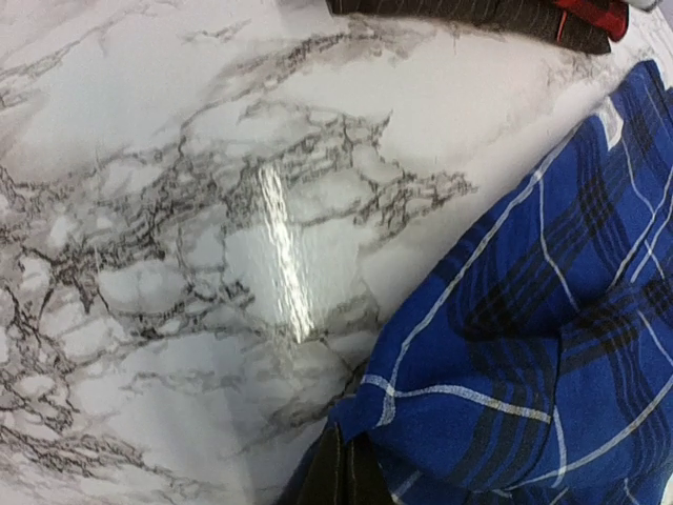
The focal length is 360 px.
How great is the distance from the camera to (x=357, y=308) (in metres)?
0.151

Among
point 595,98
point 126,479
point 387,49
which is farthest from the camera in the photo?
point 595,98

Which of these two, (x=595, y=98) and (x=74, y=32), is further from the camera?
(x=595, y=98)

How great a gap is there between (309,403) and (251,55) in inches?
6.47

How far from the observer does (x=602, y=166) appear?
7.58 inches

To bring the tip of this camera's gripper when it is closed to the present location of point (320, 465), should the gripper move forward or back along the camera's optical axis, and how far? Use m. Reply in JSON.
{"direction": "back", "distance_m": 0.021}

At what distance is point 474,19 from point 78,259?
9.90 inches

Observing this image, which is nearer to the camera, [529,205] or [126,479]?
[126,479]

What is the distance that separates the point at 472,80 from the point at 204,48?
14.8 centimetres

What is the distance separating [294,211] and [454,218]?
77mm

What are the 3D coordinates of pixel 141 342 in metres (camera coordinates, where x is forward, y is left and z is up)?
(0.128, 0.084, -0.034)

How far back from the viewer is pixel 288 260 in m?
0.146

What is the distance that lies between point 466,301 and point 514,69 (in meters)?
0.158

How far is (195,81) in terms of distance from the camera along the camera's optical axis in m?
0.143

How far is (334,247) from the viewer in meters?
0.151

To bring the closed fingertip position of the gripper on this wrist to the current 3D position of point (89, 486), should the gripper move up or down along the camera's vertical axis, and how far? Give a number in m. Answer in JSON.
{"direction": "down", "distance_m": 0.053}

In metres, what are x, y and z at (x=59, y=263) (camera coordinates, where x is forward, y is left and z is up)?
(0.122, 0.125, -0.002)

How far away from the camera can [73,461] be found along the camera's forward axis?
0.113 meters

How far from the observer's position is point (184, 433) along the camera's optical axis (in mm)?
128

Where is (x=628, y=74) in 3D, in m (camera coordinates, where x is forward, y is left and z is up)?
(0.236, -0.278, 0.181)

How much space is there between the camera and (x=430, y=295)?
0.147 metres

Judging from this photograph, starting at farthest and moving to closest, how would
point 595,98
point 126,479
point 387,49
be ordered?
point 595,98 → point 387,49 → point 126,479

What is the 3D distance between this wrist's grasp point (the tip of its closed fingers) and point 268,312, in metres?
0.066

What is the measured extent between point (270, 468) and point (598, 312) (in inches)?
7.31

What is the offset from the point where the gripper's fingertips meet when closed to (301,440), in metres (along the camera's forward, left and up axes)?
(0.047, 0.019, -0.025)

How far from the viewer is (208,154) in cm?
14.2

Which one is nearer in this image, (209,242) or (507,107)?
(209,242)
